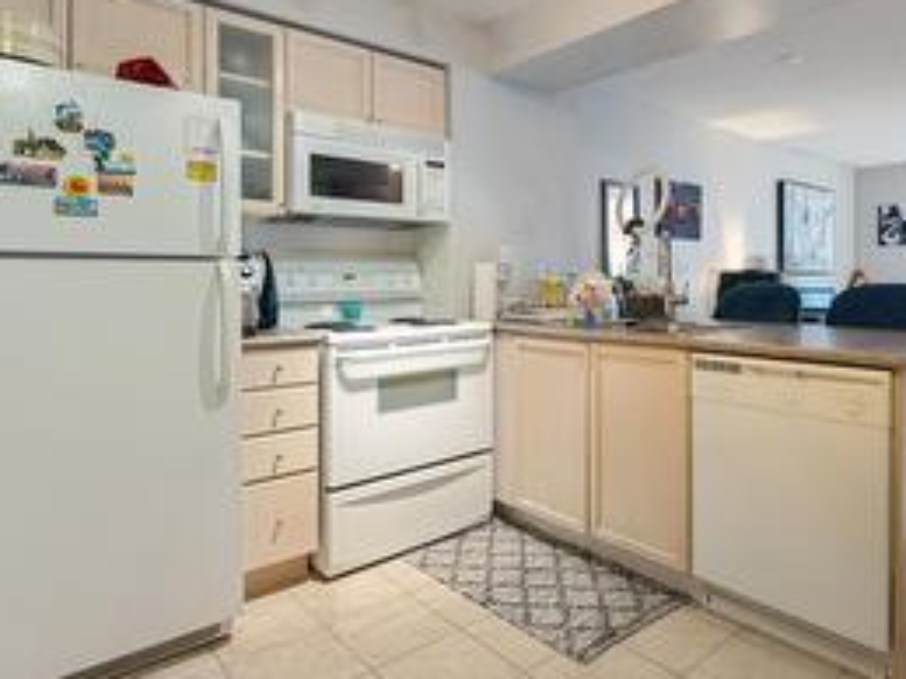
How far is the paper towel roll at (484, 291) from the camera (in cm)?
333.6
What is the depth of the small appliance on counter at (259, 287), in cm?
262.5
